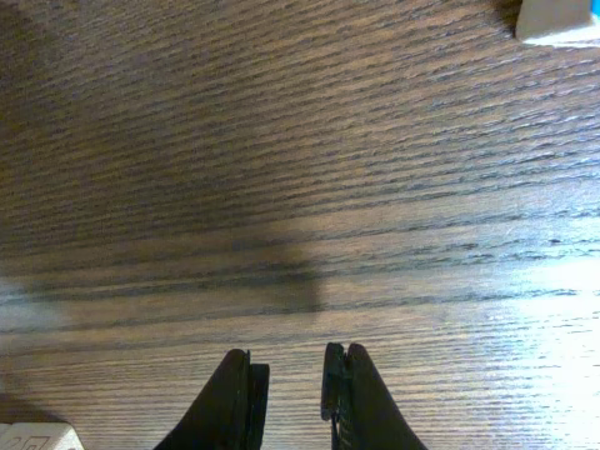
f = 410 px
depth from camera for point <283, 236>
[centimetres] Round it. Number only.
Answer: 11
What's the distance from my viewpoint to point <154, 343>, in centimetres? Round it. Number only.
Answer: 13
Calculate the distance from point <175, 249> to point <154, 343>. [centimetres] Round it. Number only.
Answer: 4
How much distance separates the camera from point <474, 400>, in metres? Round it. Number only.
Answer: 0.12
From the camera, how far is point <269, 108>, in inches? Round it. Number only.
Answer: 4
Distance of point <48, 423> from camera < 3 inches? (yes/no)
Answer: no
